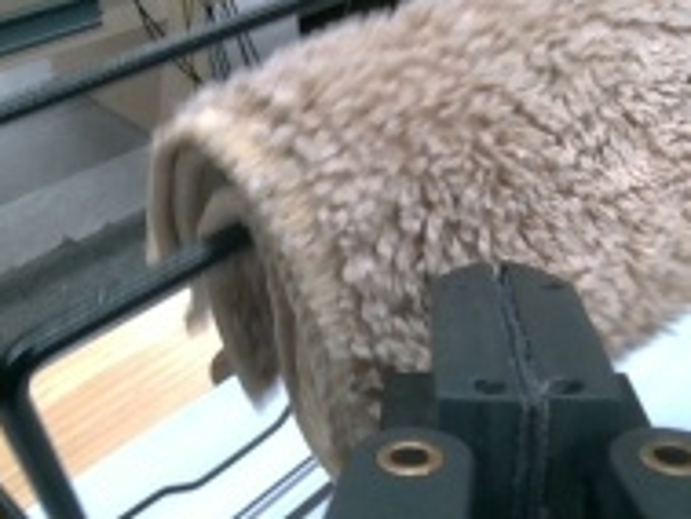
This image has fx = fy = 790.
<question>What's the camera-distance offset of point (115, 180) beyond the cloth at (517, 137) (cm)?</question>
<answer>152.7 centimeters</answer>
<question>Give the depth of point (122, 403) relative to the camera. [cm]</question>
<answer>44.3 centimeters</answer>
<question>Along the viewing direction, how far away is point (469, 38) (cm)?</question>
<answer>14.1 centimeters</answer>
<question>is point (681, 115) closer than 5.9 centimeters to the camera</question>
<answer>no</answer>
